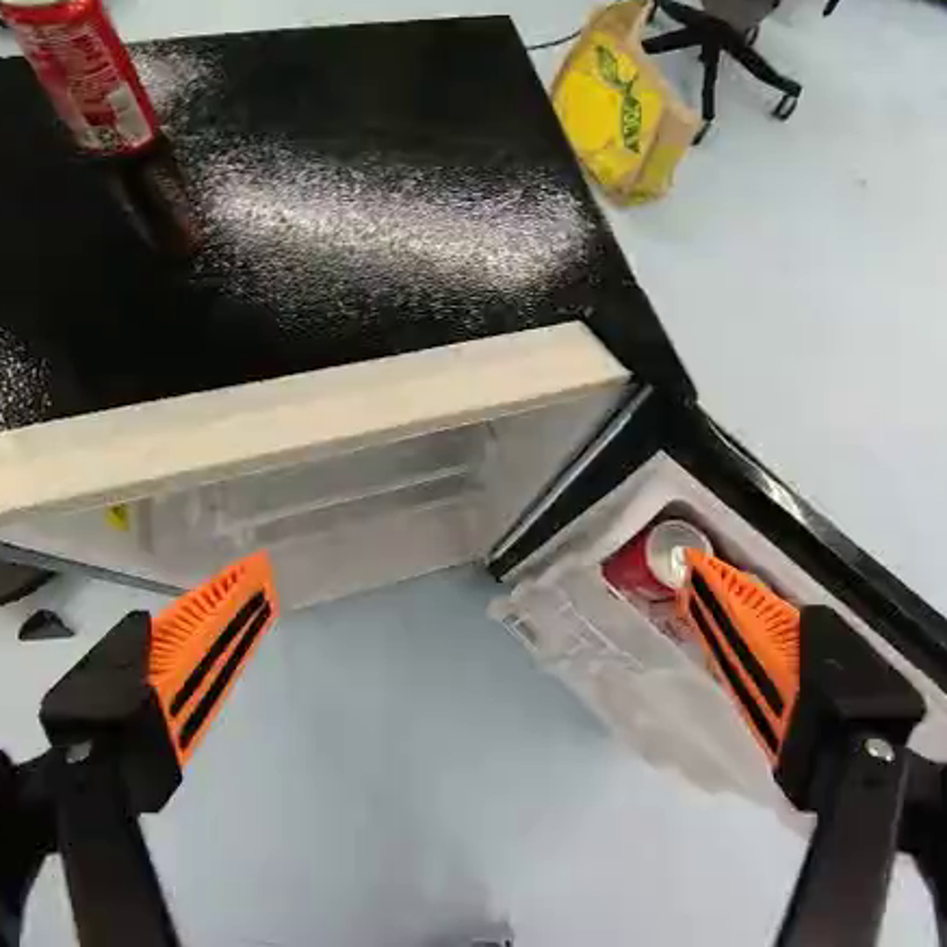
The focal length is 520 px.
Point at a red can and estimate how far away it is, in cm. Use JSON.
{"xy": [55, 16], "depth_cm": 29.1}
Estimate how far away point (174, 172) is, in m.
0.379
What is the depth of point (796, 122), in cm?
174.9
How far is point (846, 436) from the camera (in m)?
1.313
